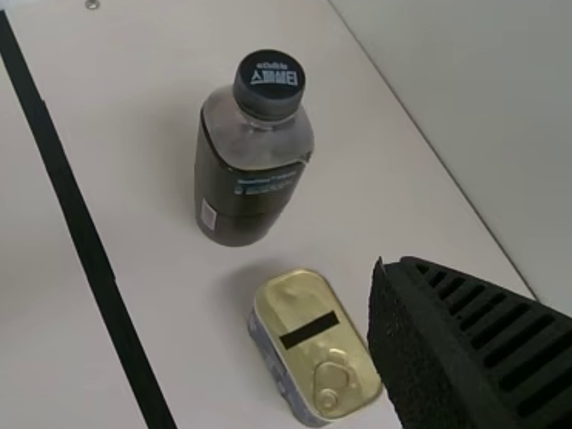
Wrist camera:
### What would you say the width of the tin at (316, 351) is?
Roughly 0.064 meters

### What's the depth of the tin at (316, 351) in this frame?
Roughly 0.398 meters

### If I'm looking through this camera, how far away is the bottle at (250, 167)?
Roughly 0.369 meters

